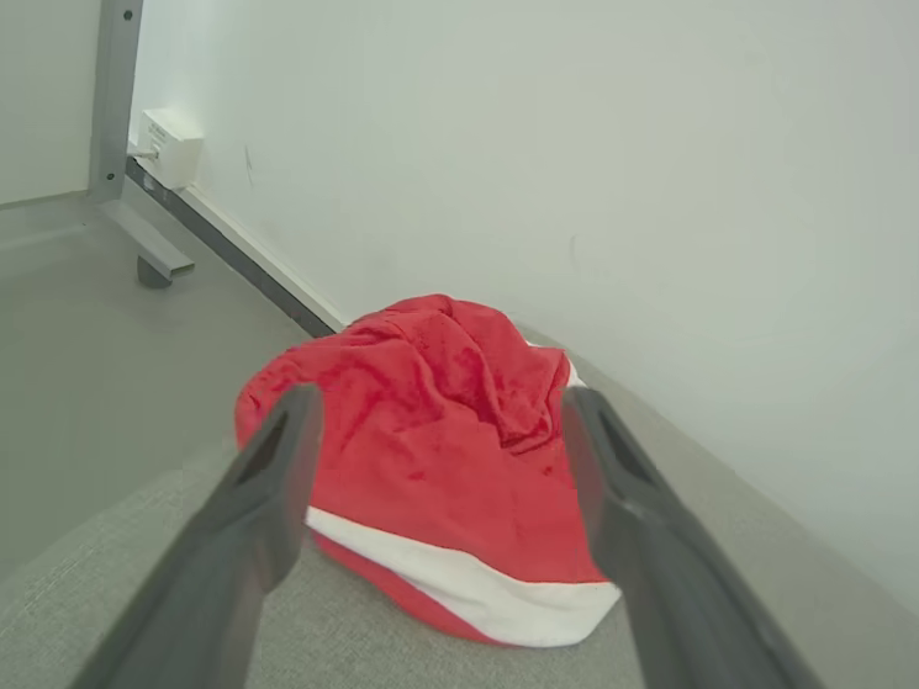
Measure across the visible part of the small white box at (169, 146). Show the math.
True size ~ 11.3 cm
Edge pixels: (166, 187), (172, 111)
Size in the image = sqrt((172 - 166)**2 + (187 - 111)**2) = 76 px
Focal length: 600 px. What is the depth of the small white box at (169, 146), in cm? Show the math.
Distance = focal length * true size / size in the image = 600 * 11.3 / 76 = 89.2 cm
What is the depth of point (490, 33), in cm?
62.8
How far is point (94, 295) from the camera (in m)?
0.829
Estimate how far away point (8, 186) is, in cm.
72.1
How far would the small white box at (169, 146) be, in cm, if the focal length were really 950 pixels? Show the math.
Distance = focal length * true size / size in the image = 950 * 11.3 / 76 = 141.2 cm
